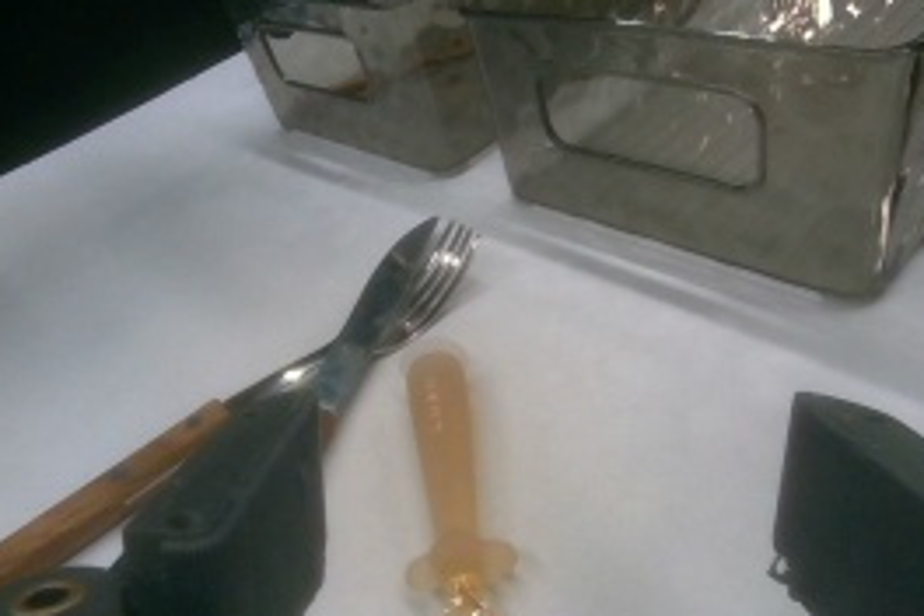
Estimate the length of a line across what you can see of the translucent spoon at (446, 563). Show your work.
True size ≈ 2.7 cm
Edge pixels: (410, 564), (512, 562)
Apparent size = √((512 - 410)² + (564 - 562)²) = 102 px
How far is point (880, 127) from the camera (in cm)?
18.5
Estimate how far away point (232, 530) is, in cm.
6.9
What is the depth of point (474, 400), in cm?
23.5
